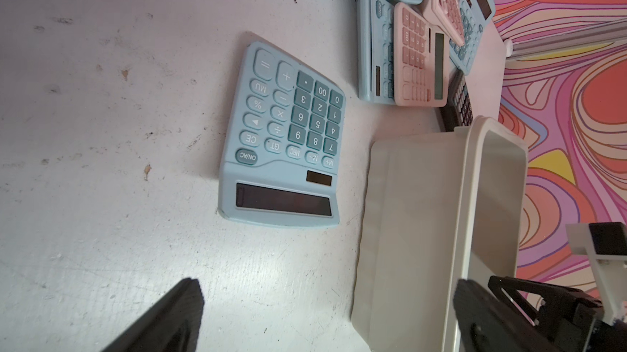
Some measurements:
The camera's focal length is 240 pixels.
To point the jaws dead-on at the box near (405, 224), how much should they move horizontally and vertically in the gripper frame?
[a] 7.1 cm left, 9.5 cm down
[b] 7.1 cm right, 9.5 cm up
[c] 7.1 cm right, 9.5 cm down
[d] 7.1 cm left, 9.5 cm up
c

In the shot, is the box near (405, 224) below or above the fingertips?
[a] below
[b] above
b

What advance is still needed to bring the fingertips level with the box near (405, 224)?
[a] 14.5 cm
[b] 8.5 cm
a

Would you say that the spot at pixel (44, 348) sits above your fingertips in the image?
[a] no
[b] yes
a

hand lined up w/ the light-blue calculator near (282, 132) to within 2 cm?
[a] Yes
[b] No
b

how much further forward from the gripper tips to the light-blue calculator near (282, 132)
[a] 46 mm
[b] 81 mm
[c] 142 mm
c

